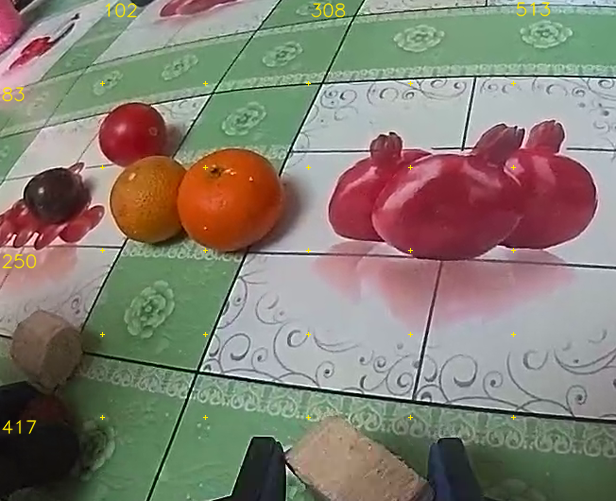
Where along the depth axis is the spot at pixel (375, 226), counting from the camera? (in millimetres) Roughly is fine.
185
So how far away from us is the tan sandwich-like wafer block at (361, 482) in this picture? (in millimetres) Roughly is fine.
101
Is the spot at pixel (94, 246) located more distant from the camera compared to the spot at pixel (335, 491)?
yes
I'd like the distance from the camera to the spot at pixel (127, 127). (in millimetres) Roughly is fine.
236
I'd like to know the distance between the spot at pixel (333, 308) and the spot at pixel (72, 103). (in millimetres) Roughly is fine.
255
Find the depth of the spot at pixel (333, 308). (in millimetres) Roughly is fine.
170
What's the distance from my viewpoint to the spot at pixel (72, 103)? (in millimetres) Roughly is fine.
338
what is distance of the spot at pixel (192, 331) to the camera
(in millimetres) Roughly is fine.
183
